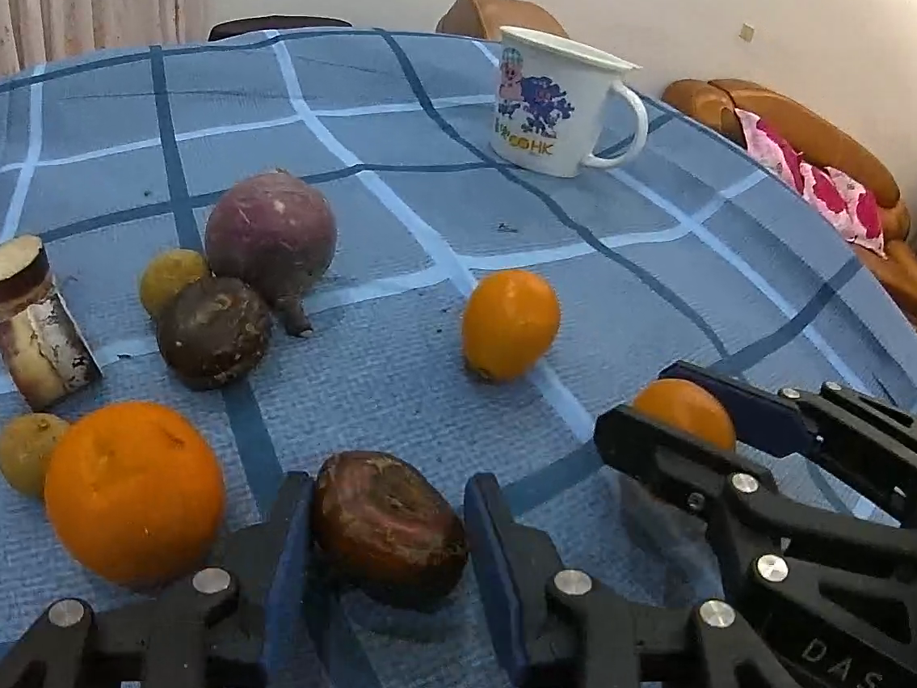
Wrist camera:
To push the dark brown fruit at pixel (213, 332) closer to the white printed mug at pixel (549, 100), which way in the camera image should the gripper shove it, right or left?

Right

For a time-of-flight sensor at the lens, would the dark brown-red fruit at pixel (388, 529) or the dark brown fruit at pixel (213, 332) return its echo earlier? Answer the dark brown-red fruit at pixel (388, 529) or the dark brown fruit at pixel (213, 332).

The dark brown-red fruit

Suppose the picture is shown in a mirror. Does the dark brown fruit at pixel (213, 332) then appear on the left?

No

Towing the dark brown-red fruit at pixel (388, 529) and the dark brown fruit at pixel (213, 332) away from the lens together, is the dark brown-red fruit at pixel (388, 529) the trailing one?

Yes

Would the white printed mug at pixel (549, 100) need a longer hook than the purple round fruit at pixel (270, 234) to pull it in to the camera?

Yes

If the purple round fruit at pixel (270, 234) and the white printed mug at pixel (549, 100) exchange spots in this image, where does the white printed mug at pixel (549, 100) sit relative to the purple round fruit at pixel (270, 234), right or left?

Left

